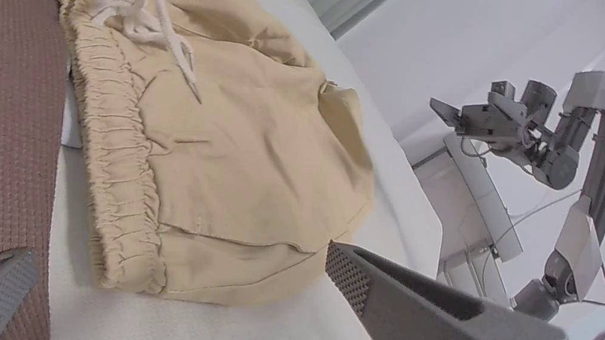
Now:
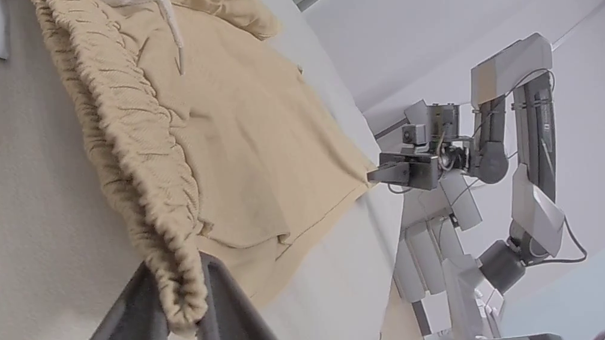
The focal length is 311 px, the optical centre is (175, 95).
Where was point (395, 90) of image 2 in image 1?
[431, 119]
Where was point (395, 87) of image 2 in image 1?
[433, 114]
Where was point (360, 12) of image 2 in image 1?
[395, 38]
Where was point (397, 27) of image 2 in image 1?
[433, 53]
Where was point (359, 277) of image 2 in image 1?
hidden
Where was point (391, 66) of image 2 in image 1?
[428, 93]
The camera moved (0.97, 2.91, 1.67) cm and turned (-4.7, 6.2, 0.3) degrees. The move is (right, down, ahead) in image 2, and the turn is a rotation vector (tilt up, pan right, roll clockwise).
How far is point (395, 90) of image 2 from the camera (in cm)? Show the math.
Match in image 1: (431, 119)
Lens distortion: too large to triangulate
Depth by eye ≈ 201.6 cm
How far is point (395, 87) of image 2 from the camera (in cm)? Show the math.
Match in image 1: (433, 114)
Lens distortion: too large to triangulate
Depth by eye ≈ 201.1 cm
